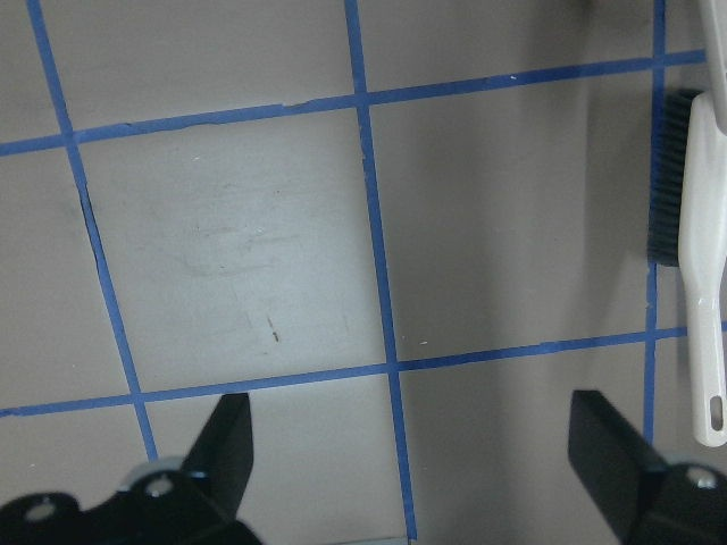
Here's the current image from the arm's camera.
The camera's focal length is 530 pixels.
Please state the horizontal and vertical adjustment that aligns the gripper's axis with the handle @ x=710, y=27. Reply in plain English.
The in-plane displacement from the gripper axis to the handle @ x=710, y=27 amounts to 21.0 centimeters to the right and 15.8 centimeters up.
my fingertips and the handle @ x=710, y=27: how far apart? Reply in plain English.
The gap between the jaw tips and the handle @ x=710, y=27 is about 35.4 centimeters.
